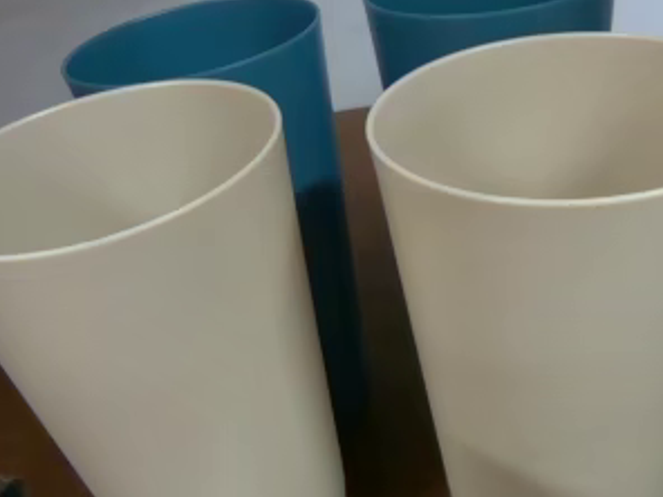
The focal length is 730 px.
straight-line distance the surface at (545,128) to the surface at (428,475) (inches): 5.9
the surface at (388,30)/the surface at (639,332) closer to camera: surface at (639,332)
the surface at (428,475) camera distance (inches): 11.2
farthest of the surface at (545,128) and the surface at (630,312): surface at (545,128)
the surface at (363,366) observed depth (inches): 12.9
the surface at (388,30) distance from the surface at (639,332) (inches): 5.5
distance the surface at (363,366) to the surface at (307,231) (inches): 3.7
